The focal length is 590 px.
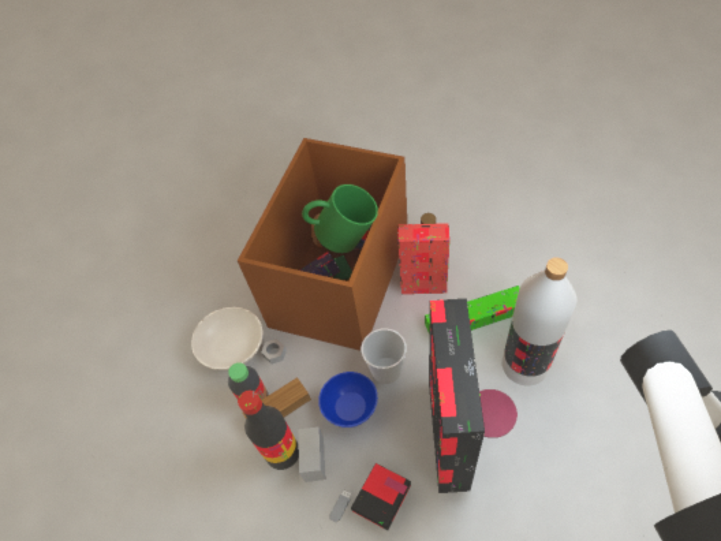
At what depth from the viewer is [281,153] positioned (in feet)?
4.746

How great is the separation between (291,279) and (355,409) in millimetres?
263

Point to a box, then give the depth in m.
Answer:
(423,257), 1.077 m

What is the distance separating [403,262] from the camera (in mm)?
1093

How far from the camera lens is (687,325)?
107.6 centimetres

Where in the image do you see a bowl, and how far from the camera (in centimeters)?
(227, 338), 115.4 centimeters

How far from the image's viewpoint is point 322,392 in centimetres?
103.2

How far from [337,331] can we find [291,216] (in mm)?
241

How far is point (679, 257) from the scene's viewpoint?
1168mm

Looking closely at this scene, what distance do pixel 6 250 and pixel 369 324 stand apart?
82.7 cm

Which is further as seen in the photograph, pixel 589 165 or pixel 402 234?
pixel 589 165

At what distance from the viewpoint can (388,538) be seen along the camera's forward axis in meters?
0.910

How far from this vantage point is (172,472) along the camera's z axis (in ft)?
3.322

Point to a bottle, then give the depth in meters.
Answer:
[538, 324], 0.866 meters

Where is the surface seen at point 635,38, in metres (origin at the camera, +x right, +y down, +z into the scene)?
(0.755, -0.632, 1.594)

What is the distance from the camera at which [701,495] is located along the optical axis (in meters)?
0.351

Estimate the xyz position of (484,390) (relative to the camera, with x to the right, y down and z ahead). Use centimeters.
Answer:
(22.5, 21.8, 103.7)

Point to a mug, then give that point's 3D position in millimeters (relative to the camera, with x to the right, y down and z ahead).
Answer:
(339,227), at (-34, -71, 1000)

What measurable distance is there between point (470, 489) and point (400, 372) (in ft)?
0.791
